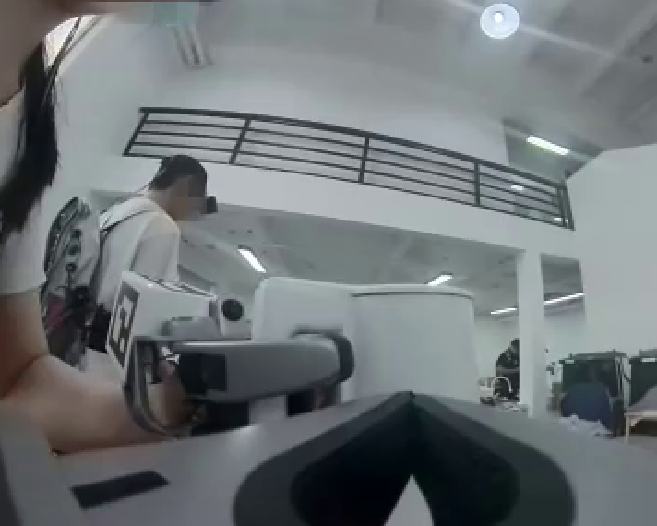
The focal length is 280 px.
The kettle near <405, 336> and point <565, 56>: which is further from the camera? Point <565, 56> is the more distant one.
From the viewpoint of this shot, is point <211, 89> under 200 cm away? nope
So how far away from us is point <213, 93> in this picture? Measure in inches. Approximately 136.3 in.
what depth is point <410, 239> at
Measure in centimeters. 305.0 cm or so.
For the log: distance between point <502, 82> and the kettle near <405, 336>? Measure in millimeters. Straight line: 4757 mm.
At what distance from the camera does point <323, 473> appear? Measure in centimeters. I'd estimate 6.9 cm.
